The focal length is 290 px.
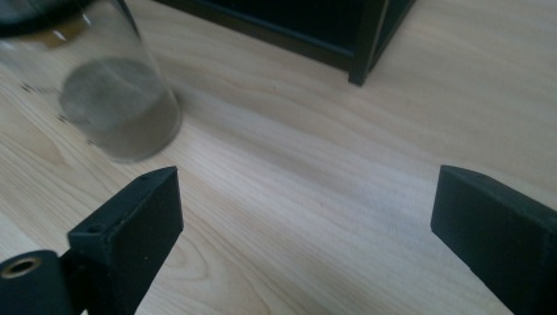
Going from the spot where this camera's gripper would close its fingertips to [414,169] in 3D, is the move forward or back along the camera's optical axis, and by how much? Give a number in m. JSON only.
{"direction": "forward", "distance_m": 0.027}

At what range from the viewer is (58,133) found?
16.2 cm

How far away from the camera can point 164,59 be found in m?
0.20

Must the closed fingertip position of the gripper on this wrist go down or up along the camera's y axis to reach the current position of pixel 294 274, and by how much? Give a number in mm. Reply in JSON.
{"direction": "down", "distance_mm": 42}

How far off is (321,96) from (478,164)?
0.287 feet

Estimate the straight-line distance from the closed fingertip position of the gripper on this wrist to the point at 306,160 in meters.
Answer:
0.03

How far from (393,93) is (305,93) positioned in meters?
0.05

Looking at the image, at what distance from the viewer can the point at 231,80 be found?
0.19 m

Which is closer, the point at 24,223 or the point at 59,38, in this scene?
the point at 59,38

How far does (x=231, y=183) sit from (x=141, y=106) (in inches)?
2.13

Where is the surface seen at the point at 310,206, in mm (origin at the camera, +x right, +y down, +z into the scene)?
(15, 23, 132)

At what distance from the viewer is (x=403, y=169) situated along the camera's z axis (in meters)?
0.14

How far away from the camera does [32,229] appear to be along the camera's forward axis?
133mm

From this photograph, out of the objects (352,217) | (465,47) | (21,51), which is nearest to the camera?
(21,51)

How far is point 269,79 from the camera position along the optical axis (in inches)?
7.34

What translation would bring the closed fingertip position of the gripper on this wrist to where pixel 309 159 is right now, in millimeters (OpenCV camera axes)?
(7, -6, 33)

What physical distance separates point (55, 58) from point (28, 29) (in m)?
0.01

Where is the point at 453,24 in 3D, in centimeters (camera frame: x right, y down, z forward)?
(12.2, -9.2, 19.6)

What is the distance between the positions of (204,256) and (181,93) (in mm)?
99

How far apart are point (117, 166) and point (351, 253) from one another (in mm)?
123

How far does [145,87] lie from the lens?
12.9cm

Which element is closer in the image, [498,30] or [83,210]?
[83,210]

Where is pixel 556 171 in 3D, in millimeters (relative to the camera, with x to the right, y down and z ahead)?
(133, 7, 135)

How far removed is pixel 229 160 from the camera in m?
0.15

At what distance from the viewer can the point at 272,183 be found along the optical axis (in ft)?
0.46

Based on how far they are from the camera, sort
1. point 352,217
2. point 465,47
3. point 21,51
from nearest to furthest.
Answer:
point 21,51 < point 352,217 < point 465,47
